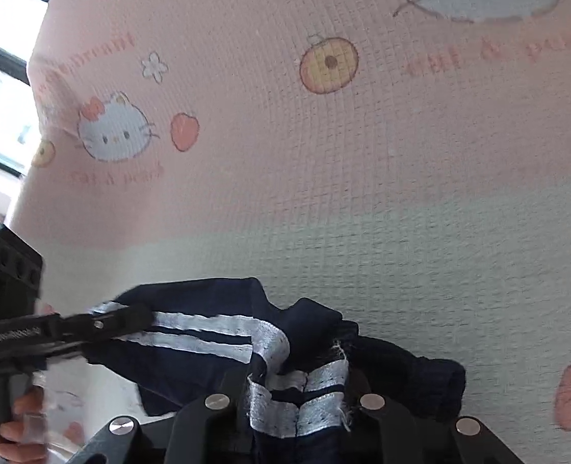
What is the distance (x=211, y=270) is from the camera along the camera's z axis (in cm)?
30.7

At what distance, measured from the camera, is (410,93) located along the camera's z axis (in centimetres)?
22.7

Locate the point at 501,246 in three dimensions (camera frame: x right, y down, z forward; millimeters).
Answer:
(121, 6, 146)

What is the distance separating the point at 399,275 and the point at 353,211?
0.06m

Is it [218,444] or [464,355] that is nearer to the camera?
[218,444]

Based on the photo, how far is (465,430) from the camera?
5.7 centimetres

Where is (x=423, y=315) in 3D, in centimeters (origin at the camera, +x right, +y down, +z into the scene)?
(7.9, 4.7, 16.4)

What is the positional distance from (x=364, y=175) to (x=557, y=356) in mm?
181

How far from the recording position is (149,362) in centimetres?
17.8

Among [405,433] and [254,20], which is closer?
[405,433]

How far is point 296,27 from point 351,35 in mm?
62

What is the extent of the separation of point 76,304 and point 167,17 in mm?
461

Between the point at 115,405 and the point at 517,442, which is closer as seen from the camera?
the point at 517,442

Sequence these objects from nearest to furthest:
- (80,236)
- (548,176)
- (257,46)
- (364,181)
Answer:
(548,176) < (364,181) < (257,46) < (80,236)

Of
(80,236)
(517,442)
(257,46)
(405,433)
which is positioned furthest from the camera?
(80,236)

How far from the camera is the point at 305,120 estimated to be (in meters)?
0.30

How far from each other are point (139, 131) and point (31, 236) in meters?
0.26

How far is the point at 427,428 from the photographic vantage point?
0.06 meters

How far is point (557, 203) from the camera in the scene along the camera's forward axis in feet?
0.42

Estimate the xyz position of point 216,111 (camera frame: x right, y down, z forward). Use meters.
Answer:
(-0.095, -0.165, 0.401)

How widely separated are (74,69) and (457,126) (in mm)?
581

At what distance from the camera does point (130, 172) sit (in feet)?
1.67

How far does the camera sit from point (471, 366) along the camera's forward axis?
5.26 inches
